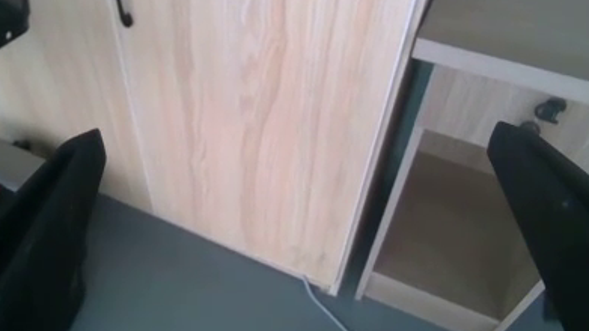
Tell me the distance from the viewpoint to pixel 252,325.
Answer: About 105.5 centimetres.
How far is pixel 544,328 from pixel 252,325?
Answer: Straight line: 63.6 centimetres.
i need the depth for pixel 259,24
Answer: About 66.3 centimetres.
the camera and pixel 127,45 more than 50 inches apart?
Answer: No
